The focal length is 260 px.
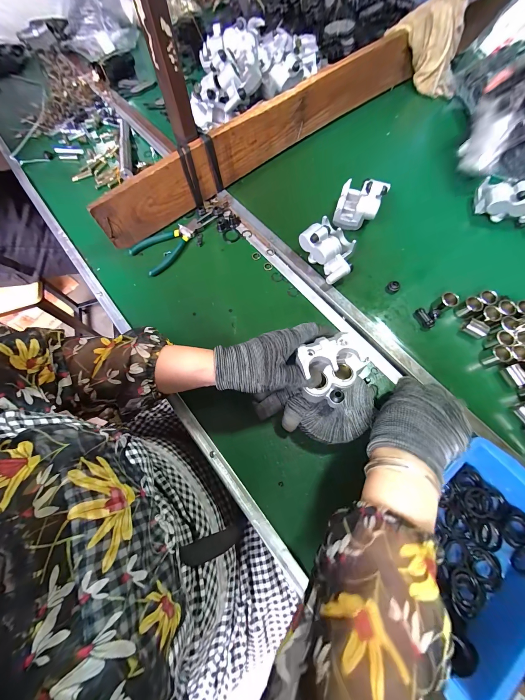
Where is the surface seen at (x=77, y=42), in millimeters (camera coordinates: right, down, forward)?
(-506, -841, 712)

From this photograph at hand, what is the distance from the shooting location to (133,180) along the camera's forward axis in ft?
1.303

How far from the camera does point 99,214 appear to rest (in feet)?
1.286

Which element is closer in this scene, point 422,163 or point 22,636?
point 22,636

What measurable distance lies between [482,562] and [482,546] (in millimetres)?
17

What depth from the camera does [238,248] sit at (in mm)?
466

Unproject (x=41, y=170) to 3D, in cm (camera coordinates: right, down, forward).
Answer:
(-48.3, -39.3, 56.9)

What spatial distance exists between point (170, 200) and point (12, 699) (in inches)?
21.00

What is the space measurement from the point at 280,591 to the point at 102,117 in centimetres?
100.5

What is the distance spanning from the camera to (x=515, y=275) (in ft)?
1.403

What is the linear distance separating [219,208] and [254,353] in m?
0.352

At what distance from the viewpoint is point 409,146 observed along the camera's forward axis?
21.89 inches

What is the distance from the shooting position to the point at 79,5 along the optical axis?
704mm

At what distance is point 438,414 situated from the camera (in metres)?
0.255

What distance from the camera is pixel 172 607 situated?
171 millimetres

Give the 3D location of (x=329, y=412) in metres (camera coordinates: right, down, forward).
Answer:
(0.086, 0.079, 0.331)

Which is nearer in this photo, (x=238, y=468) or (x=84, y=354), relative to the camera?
(x=84, y=354)

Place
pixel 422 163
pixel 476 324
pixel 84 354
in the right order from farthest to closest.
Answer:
pixel 422 163
pixel 476 324
pixel 84 354

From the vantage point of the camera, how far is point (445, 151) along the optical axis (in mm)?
558

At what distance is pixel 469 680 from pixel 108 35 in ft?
4.545

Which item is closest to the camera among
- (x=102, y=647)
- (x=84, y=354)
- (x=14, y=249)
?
(x=102, y=647)

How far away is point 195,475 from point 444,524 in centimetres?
32.0

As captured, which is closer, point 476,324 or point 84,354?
point 84,354
